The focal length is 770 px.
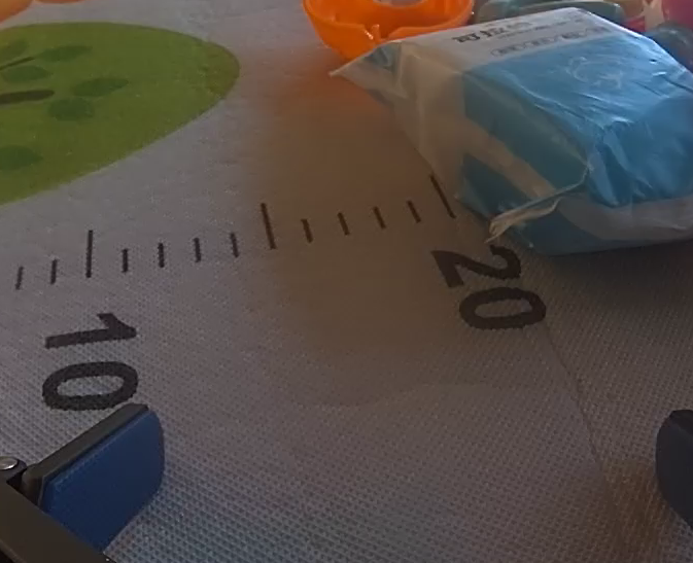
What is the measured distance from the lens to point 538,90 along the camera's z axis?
0.581 ft

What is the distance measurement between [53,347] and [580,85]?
0.472 feet

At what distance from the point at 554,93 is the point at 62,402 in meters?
0.136

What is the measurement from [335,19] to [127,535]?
18.8 cm

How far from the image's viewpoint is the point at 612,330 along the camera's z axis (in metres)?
0.180

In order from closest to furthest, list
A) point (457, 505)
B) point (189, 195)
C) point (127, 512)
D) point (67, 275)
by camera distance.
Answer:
point (127, 512) < point (457, 505) < point (67, 275) < point (189, 195)

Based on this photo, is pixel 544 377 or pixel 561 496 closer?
pixel 561 496

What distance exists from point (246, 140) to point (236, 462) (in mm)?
121

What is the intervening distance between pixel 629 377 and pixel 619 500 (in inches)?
1.36

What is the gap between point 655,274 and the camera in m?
0.194

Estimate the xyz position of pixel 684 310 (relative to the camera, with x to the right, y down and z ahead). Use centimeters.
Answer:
(8.6, 0.8, 18.4)

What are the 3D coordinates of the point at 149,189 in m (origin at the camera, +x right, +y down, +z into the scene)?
(-0.059, -0.027, 0.225)

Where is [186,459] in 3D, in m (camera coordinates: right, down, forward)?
(-0.034, 0.037, 0.156)

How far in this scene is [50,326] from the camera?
18.4 cm

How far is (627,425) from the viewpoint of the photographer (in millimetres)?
160

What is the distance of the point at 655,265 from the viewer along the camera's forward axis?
197 millimetres

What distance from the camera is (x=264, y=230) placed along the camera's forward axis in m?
0.212

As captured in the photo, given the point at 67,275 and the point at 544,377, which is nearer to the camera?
the point at 544,377

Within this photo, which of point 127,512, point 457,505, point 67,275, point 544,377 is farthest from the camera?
point 67,275

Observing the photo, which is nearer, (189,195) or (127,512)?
(127,512)

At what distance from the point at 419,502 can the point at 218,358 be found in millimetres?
58

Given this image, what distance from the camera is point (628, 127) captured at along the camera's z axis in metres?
0.164

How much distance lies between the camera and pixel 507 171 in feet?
0.587
